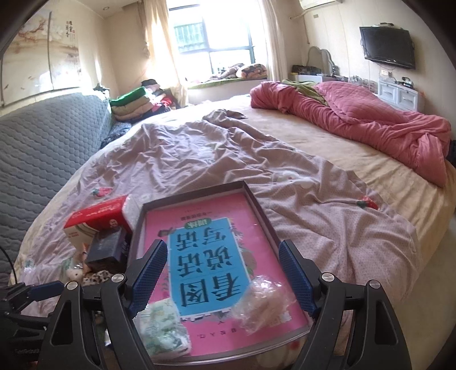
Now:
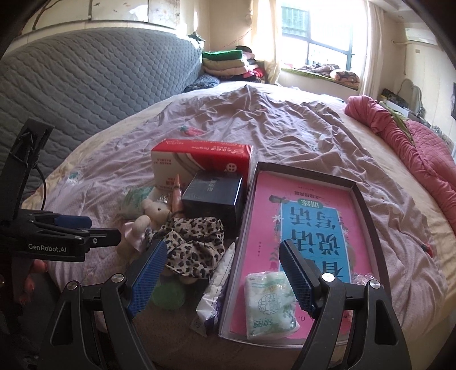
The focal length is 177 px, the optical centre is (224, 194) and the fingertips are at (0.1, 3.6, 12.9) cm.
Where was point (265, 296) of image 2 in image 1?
[149, 324]
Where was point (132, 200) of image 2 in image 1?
[63, 272]
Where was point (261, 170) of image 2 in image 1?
[148, 211]
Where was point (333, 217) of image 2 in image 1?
[223, 227]
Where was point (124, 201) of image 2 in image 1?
[60, 275]
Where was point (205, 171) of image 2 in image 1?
[100, 232]
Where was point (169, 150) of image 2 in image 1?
[73, 225]
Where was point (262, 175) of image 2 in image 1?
[150, 215]
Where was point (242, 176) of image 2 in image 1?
[122, 227]
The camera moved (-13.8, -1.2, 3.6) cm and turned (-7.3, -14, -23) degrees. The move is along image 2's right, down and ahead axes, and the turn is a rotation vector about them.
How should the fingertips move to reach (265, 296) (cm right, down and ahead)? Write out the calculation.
Same point in image 1: (149, 324)
Lens distortion: too large to triangulate
Depth: about 15.5 cm
Right of the camera: about 4.1 cm
Down from the camera: about 10.4 cm
Offset = (right, down, depth) - fingertips = (4.1, 10.4, 15.5) - (0.1, 3.6, 12.9) = (4.0, 6.8, 2.6) cm
Between the fingers? no
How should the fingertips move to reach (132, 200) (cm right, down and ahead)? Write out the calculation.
Same point in image 1: (63, 272)
Lens distortion: too large to triangulate
Depth: about 25.9 cm
Right of the camera: about -15.1 cm
Down from the camera: about 0.9 cm
Offset = (right, down, depth) - fingertips = (-15.1, 0.9, 25.9) - (0.1, 3.6, 12.9) = (-15.2, -2.7, 13.0) cm
Between the fingers? no
